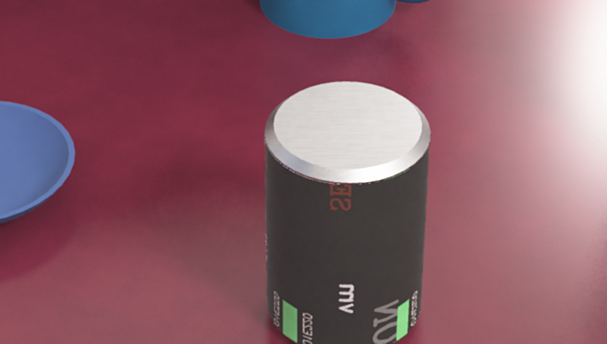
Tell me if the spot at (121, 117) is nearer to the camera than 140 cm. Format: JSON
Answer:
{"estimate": true}
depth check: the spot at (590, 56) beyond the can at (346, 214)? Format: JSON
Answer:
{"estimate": true}
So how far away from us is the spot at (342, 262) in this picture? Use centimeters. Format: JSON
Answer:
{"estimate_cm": 79.5}
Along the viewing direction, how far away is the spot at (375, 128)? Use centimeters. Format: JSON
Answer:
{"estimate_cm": 79.2}
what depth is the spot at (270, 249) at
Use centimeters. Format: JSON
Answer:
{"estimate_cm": 82.1}
